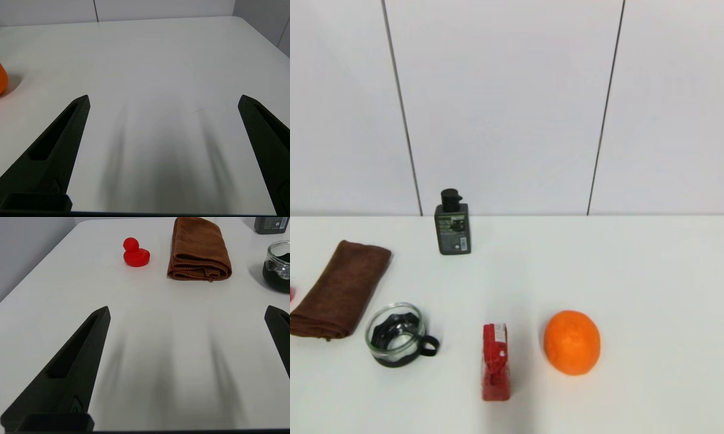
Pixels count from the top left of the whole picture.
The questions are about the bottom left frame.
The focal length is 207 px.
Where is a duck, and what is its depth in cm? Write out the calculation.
Location: (136, 253)
Edge pixels: (123, 243), (145, 265)
Apparent size = sqrt((145 - 123)^2 + (265 - 243)^2) = 31 px
Real size: about 5.1 cm
Depth = focal length * real size / apparent size = 207 * 5.1 / 31 = 34.1 cm
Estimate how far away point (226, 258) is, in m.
0.324
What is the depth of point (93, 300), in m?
0.298
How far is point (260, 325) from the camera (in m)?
0.250
